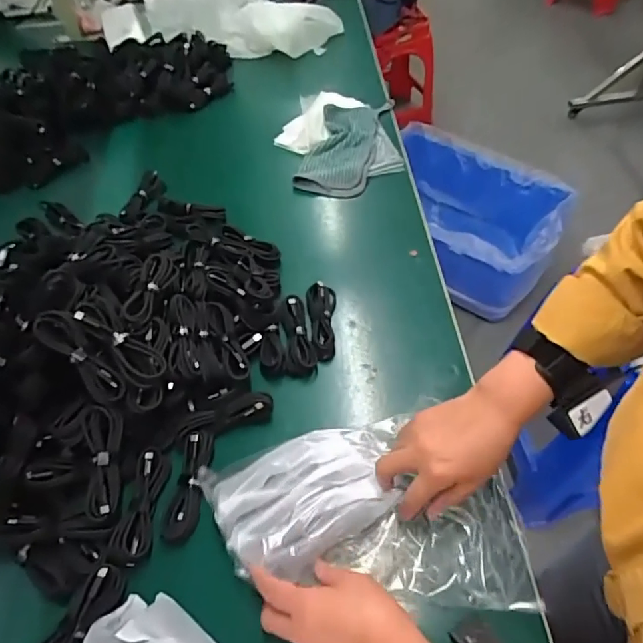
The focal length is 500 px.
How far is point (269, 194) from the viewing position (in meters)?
0.96

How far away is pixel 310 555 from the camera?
460 millimetres

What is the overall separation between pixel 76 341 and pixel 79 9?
3.172 feet

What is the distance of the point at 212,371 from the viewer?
55.9cm

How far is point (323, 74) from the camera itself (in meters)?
1.05

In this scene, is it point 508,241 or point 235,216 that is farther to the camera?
point 508,241

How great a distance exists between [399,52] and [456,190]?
0.54 meters

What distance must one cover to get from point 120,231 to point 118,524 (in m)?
0.36

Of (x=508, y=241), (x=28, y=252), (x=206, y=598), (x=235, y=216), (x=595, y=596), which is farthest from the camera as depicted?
(x=508, y=241)

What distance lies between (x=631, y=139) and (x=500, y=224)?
0.86 m

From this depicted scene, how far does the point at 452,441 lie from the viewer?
42.3cm

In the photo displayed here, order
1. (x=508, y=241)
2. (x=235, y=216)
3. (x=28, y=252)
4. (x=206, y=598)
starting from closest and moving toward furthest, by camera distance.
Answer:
1. (x=206, y=598)
2. (x=28, y=252)
3. (x=235, y=216)
4. (x=508, y=241)

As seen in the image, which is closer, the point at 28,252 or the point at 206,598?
the point at 206,598

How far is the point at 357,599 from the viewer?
15.59 inches

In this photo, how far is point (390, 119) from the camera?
35.96 inches

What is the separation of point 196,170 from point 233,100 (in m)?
0.15

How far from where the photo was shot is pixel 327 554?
46.9 centimetres

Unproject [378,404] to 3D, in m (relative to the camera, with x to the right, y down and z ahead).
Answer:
(0.066, 0.096, 0.577)

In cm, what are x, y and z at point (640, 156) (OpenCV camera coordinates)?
(130.2, -67.2, 202.2)

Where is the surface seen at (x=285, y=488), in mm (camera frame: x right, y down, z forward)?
(-35, 163, 483)

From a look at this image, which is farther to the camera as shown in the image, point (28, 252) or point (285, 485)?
point (28, 252)

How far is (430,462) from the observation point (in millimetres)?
423

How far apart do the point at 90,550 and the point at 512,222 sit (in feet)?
5.04
